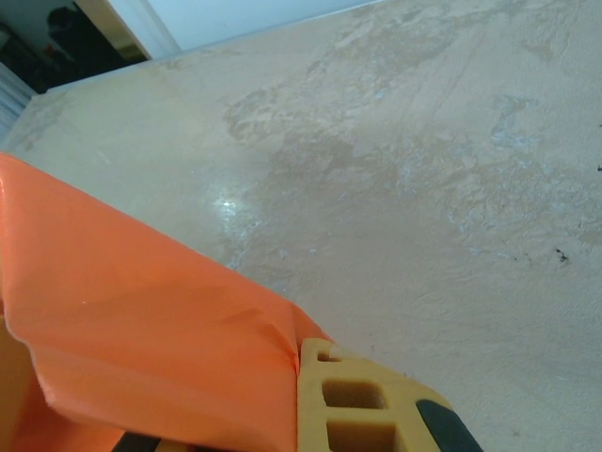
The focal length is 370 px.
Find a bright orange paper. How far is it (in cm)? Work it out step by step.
Location: (151, 339)
Edge pixels: (84, 422), (177, 243)
Apparent span = √((177 − 84)² + (422 − 243)²) = 202 px
Real span ≈ 3.8 cm
Depth = focal length × real span ÷ apparent span = 370 × 3.8 ÷ 202 = 7.0 cm
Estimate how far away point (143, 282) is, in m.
0.074
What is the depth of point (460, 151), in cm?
28.7
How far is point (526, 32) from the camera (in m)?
0.324
